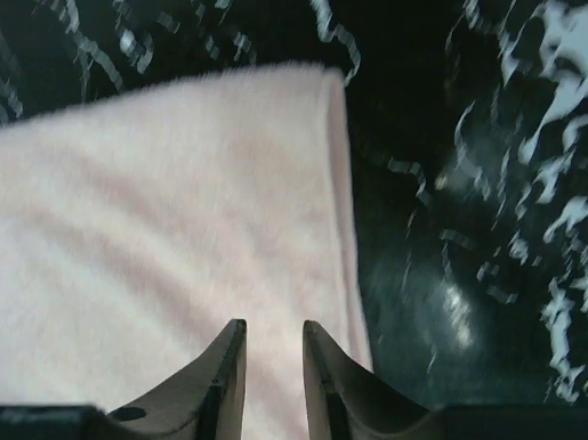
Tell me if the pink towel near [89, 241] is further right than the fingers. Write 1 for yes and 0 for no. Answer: 0
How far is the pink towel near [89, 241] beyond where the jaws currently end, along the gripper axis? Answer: 0.10 m.
